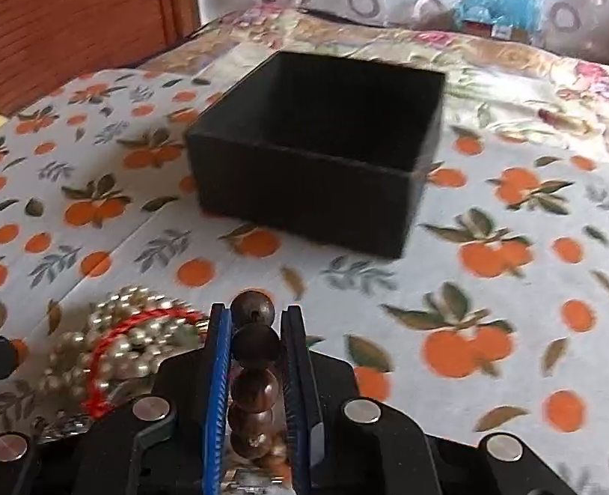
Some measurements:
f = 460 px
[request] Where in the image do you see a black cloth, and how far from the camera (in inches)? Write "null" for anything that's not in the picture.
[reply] null
[request] Give a pixel on the open black box, and its distance along the optical axis in inches. Write "null" for anything that's not in the picture.
[reply] x=319, y=159, 8 inches
[request] Give me the depth of the spot at pixel x=201, y=440. A rough figure will do.
[reply] Looks like 3 inches.
[request] Find the depth of the spot at pixel x=209, y=413. A rough figure will do.
[reply] Roughly 3 inches from the viewpoint.
